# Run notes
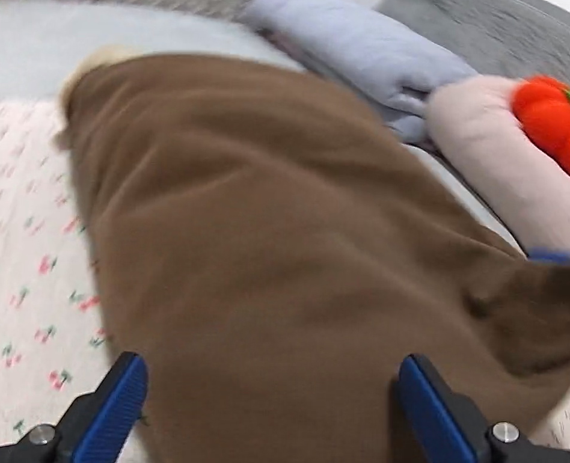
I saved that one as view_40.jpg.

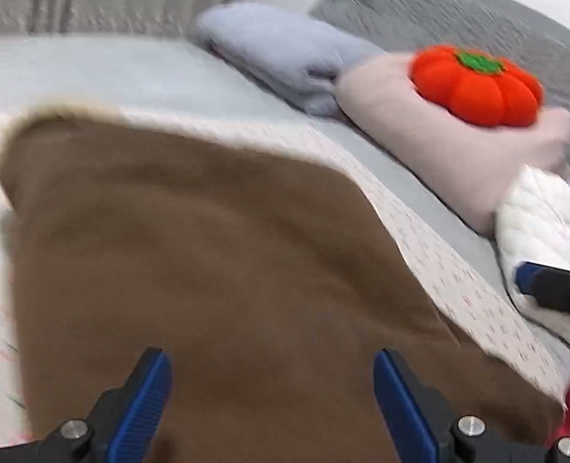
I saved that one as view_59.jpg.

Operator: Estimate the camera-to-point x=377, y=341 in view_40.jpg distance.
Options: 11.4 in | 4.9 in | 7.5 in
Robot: 4.9 in
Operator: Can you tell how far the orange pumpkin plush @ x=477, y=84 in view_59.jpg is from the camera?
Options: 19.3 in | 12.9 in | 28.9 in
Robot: 28.9 in
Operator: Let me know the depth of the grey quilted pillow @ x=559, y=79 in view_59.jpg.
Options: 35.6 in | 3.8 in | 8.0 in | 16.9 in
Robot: 35.6 in
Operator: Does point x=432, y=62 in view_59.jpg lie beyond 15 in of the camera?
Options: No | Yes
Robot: Yes
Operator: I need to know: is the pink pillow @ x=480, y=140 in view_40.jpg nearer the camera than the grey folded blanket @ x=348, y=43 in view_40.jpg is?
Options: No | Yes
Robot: Yes
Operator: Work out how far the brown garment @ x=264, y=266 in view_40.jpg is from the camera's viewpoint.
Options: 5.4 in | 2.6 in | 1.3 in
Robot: 5.4 in
